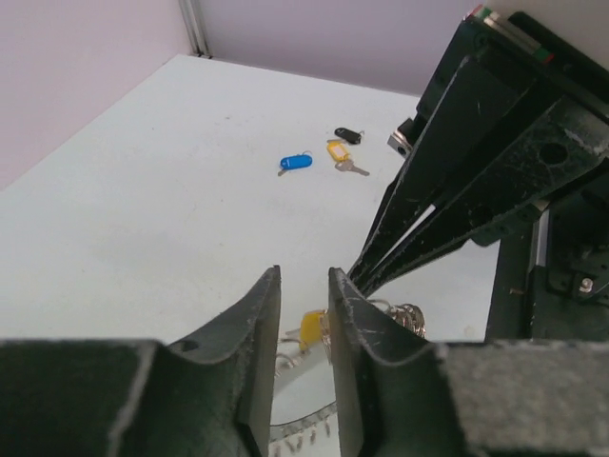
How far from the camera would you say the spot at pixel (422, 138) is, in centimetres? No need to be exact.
Roughly 15 cm.
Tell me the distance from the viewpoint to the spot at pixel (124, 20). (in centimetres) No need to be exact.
Roughly 67 cm.
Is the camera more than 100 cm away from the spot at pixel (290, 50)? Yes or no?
No.
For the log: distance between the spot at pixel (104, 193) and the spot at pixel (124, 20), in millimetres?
Roughly 347 mm.
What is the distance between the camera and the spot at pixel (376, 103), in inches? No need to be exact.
Roughly 26 in.
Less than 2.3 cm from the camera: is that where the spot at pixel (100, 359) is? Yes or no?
No.
